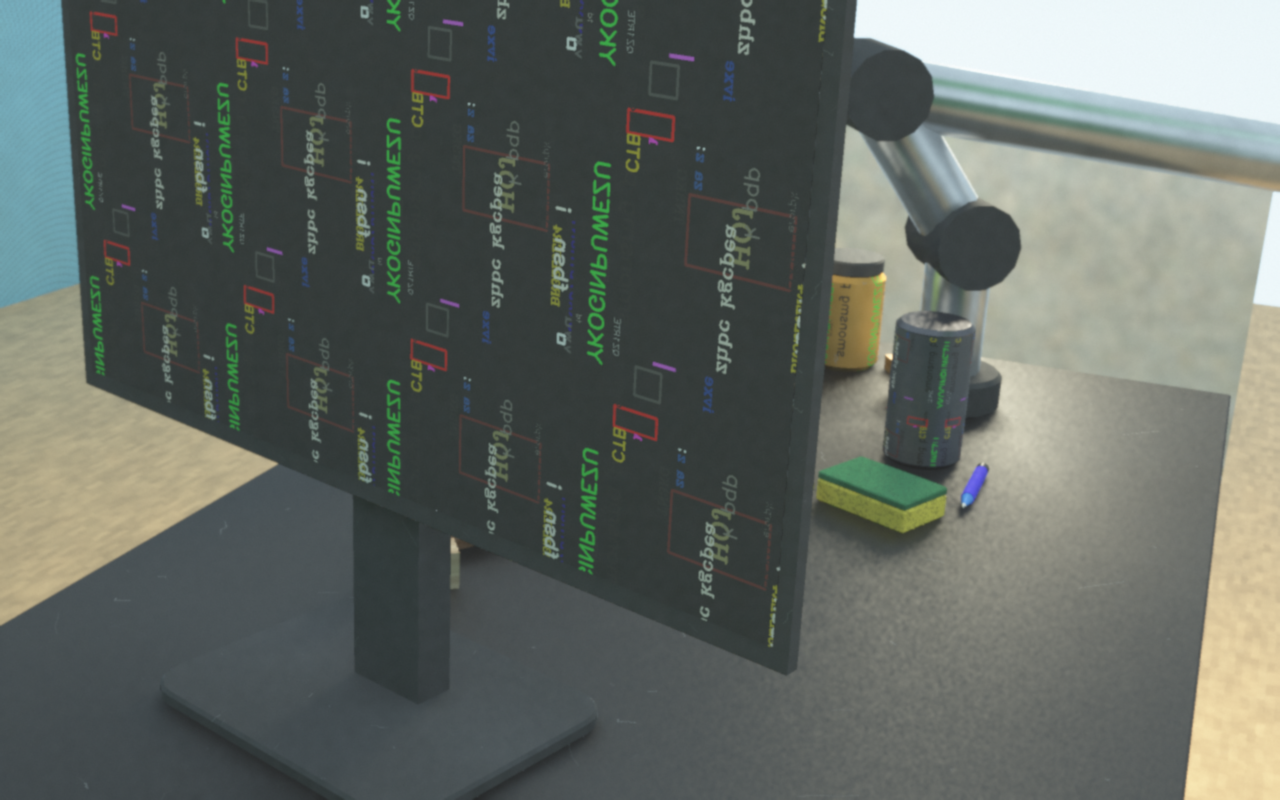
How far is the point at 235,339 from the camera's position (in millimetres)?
950

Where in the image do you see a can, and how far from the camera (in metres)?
(928, 389), 1.330 metres

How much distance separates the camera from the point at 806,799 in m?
0.88

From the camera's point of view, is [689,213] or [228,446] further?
[228,446]

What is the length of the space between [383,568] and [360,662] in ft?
0.23

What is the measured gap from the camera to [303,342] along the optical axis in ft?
2.98

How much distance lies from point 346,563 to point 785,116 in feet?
1.90

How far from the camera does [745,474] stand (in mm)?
726

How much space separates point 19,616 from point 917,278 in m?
1.18

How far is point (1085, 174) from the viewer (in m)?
1.81

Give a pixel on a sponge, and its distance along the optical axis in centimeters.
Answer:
(881, 494), 123.4 centimeters

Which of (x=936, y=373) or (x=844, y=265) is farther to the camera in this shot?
(x=844, y=265)

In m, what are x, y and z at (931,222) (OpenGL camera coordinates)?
(0.259, 0.158, -1.440)

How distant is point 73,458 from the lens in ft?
12.26

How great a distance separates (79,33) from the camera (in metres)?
0.98

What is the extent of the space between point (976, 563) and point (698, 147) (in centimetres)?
57.6

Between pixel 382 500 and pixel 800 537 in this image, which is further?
pixel 382 500

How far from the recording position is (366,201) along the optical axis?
2.783ft

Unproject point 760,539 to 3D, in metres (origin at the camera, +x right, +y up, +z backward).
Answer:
(0.054, -0.063, -0.729)
